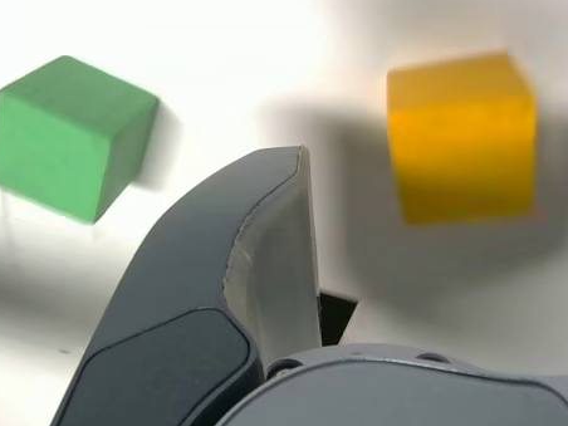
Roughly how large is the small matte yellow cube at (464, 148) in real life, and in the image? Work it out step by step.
Real size ≈ 5.3 cm
Edge pixels: (457, 61), (470, 219)
Size in the image = √((470 - 457)² + (219 - 61)²) = 159 px
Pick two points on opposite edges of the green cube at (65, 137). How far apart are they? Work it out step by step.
Real size ≈ 5.4 cm
Edge pixels: (38, 203), (95, 69)
Size in the image = √((95 - 38)² + (203 - 69)²) = 146 px
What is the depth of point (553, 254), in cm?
20.4
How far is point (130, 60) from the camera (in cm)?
18.5
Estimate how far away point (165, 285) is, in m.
0.079
